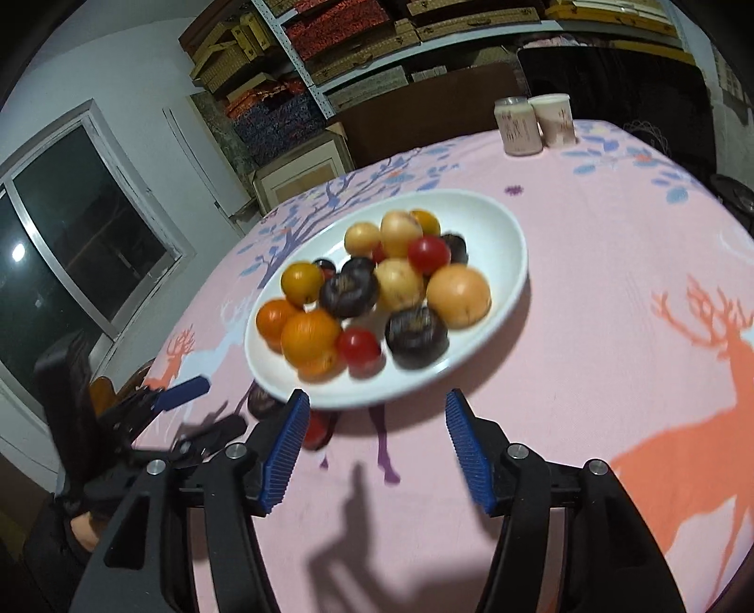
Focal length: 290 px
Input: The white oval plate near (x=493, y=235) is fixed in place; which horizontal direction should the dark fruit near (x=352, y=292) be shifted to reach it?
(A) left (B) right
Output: B
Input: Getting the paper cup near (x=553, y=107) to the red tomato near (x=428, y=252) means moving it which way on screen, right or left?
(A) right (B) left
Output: B
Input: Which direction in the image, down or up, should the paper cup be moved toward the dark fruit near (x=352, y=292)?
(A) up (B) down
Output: B
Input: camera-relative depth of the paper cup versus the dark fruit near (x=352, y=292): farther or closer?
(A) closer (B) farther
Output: B
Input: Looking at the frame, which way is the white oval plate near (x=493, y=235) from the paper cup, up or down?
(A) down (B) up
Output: A
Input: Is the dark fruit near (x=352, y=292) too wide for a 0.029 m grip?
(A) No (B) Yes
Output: B
